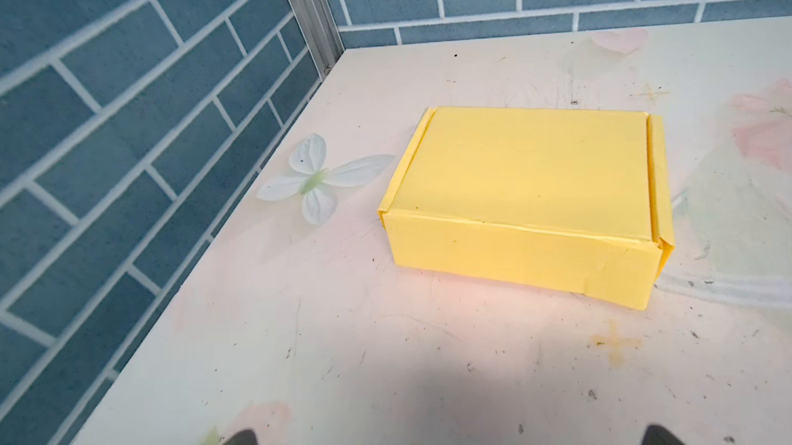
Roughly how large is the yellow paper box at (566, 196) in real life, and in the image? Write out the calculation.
Real span ≈ 15.7 cm
Edges: (398, 166), (671, 216)
Span in the image = sqrt((671 - 398)^2 + (216 - 166)^2) = 278 px
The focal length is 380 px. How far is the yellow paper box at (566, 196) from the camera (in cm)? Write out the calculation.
Depth = focal length * real span / span in the image = 380 * 15.7 / 278 = 21.5 cm
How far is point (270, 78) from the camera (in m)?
0.444
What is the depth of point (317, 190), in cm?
32.3
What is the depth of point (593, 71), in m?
0.362
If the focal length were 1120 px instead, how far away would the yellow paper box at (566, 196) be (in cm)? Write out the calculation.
Depth = focal length * real span / span in the image = 1120 * 15.7 / 278 = 63.3 cm
